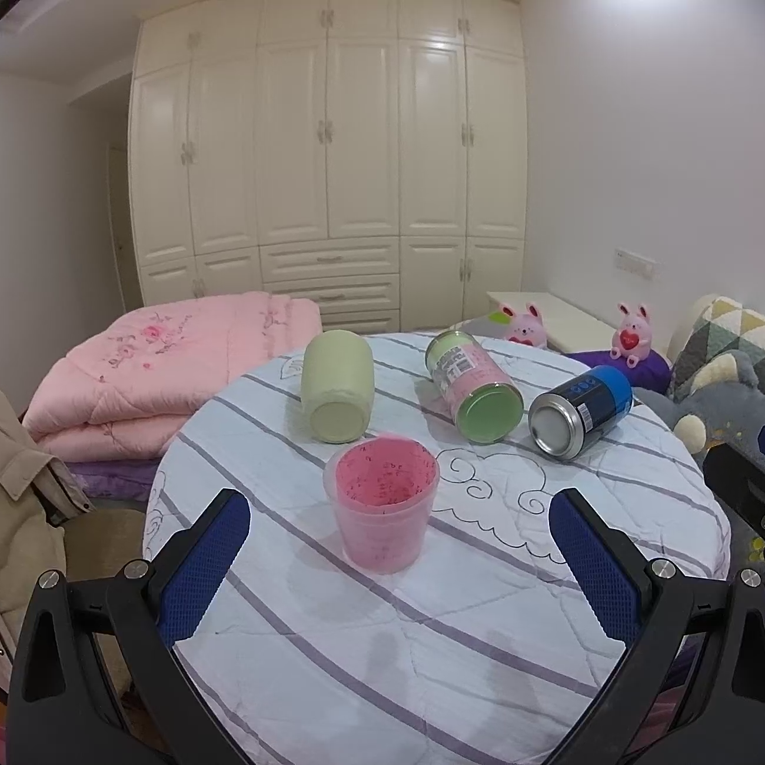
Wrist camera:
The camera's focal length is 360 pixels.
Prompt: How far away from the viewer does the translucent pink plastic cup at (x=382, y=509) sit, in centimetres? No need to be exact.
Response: Around 18 centimetres.

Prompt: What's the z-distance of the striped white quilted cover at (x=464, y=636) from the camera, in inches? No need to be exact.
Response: Around 7 inches.

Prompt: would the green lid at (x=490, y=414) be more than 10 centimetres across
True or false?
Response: False.

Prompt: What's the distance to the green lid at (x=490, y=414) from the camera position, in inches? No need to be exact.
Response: Around 12 inches.

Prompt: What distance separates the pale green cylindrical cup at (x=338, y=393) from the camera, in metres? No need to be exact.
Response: Around 0.31 metres.

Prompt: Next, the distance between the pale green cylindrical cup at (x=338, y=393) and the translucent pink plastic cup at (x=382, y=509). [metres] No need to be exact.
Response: Around 0.15 metres.

